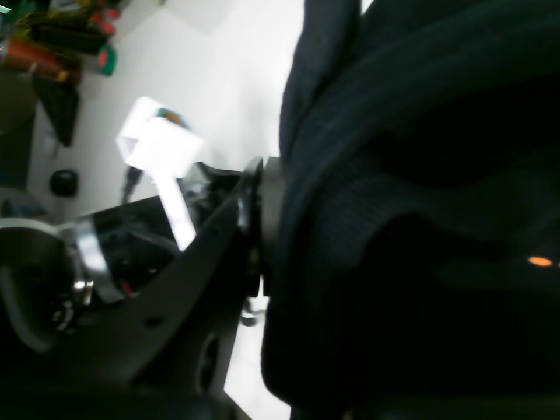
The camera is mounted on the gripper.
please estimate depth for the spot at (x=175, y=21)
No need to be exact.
approximately 46 centimetres
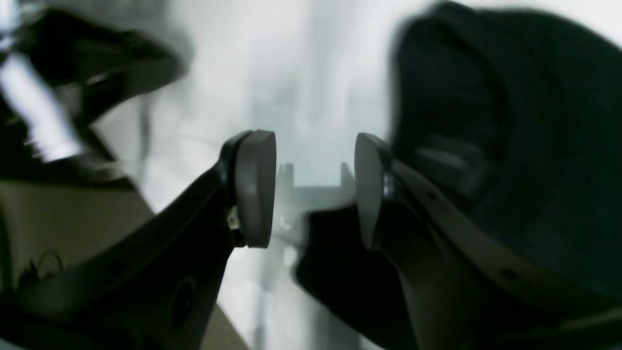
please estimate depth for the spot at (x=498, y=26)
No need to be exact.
approximately 16 centimetres
